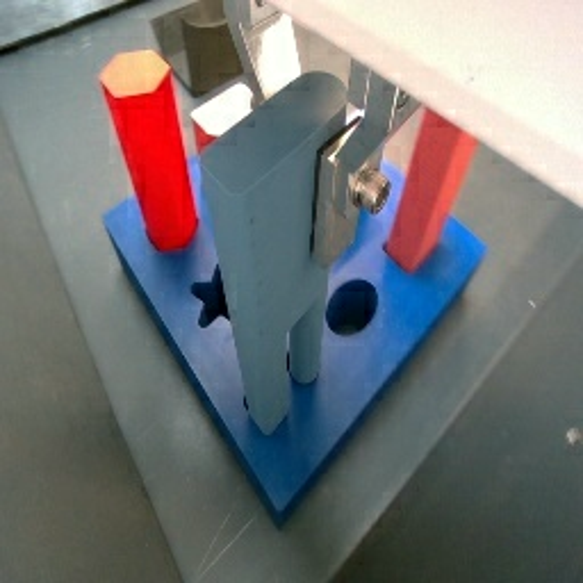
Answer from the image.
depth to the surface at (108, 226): 29.3 cm
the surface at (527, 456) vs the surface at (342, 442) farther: the surface at (342, 442)
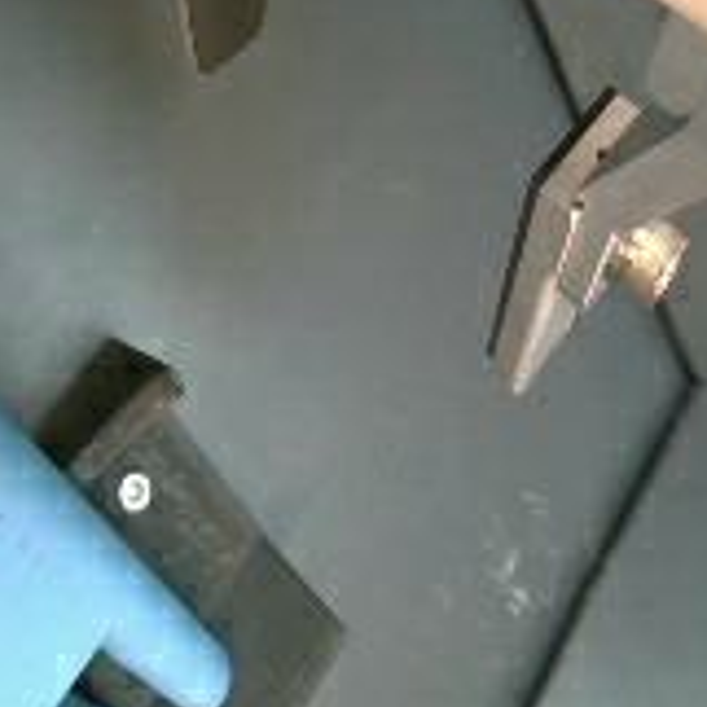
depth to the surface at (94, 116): 21.8 cm
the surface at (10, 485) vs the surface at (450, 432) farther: the surface at (450, 432)
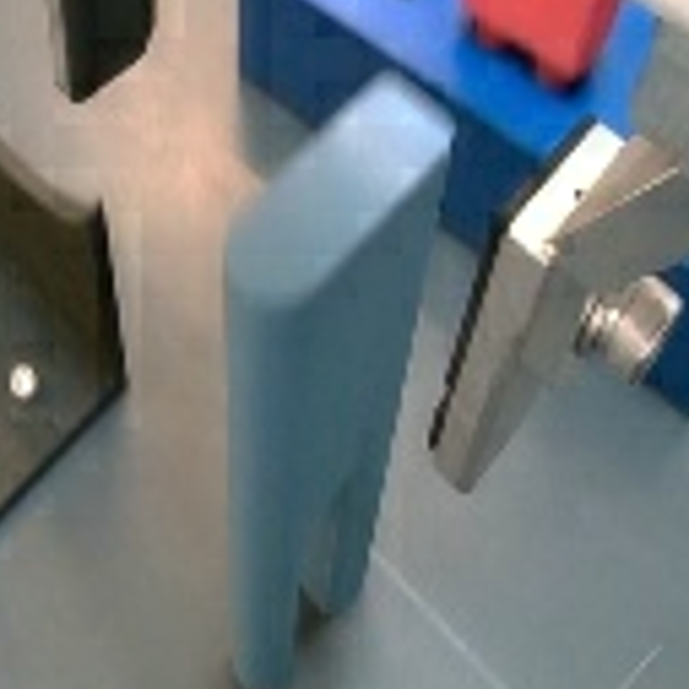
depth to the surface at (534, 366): 11.4 cm
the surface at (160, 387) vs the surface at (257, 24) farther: the surface at (257, 24)
